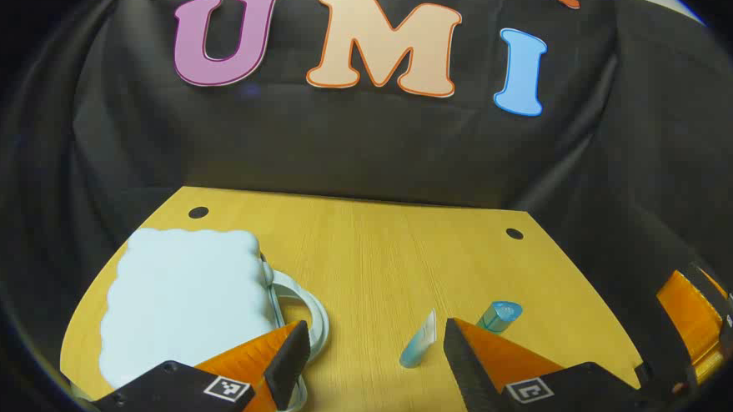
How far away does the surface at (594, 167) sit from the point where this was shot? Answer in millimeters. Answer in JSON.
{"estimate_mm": 670}
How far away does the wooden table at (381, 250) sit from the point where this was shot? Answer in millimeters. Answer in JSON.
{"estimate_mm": 560}
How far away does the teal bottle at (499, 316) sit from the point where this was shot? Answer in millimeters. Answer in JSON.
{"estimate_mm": 252}
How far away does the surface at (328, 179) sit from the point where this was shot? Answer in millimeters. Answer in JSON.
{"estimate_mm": 721}
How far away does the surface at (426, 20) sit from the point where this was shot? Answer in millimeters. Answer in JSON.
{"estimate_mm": 472}
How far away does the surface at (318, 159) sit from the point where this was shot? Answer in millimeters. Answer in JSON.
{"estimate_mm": 683}
